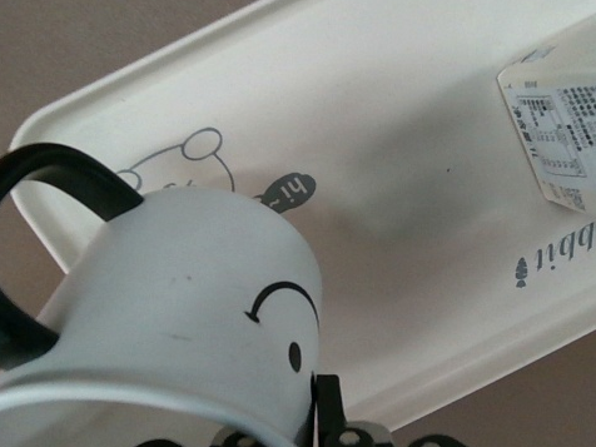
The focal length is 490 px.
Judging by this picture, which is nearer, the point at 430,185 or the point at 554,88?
the point at 554,88

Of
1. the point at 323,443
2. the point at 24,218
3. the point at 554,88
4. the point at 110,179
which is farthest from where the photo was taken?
the point at 24,218

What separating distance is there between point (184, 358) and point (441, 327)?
0.181 meters

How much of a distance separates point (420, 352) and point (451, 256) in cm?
5.7

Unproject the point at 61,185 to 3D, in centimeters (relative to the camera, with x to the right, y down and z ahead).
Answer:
(-6.5, -1.0, 13.9)

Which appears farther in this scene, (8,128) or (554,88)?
(8,128)

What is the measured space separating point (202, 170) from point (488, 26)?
0.485ft

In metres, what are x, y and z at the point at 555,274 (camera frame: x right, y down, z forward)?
(0.140, 0.028, 0.253)

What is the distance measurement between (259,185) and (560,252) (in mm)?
163

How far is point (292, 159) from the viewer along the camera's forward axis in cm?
22.8

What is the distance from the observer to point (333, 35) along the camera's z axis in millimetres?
213

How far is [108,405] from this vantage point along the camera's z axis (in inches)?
6.28

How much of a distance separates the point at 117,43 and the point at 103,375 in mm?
158

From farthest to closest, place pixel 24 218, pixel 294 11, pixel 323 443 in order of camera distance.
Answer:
pixel 24 218, pixel 294 11, pixel 323 443

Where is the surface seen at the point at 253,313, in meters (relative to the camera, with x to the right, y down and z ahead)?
(-0.011, 0.024, 0.129)

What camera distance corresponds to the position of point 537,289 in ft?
0.835

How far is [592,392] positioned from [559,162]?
0.521ft

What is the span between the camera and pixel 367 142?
22.8 centimetres

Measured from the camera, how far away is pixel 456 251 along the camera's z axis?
24.6cm

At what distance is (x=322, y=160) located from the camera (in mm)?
229

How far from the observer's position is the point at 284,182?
0.759 ft

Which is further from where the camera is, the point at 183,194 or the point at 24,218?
the point at 24,218

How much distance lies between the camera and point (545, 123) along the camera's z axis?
0.200 metres
